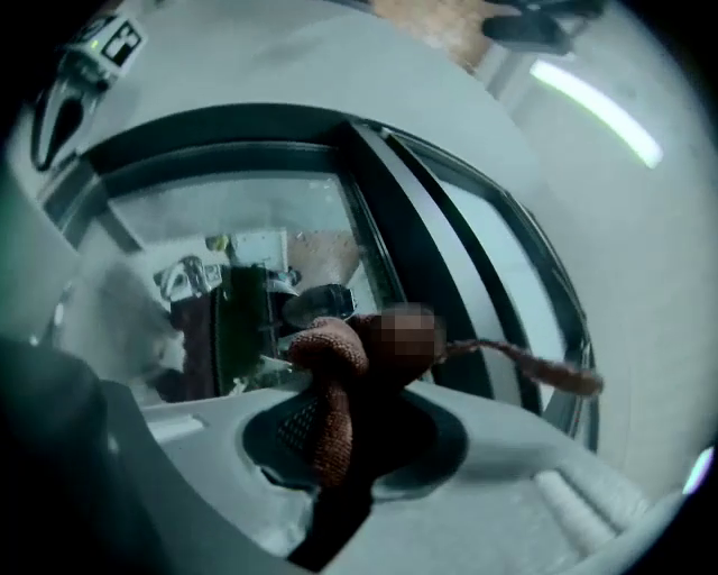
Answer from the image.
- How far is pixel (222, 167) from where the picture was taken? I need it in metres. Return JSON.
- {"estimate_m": 0.325}
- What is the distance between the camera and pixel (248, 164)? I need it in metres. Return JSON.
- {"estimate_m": 0.351}
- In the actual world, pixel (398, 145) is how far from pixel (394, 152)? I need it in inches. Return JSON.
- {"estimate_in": 0.7}
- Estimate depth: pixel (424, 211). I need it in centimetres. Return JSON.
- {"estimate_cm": 20.8}
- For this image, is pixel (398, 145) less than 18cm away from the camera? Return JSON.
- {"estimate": false}
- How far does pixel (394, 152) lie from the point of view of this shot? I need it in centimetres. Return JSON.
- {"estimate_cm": 32.9}
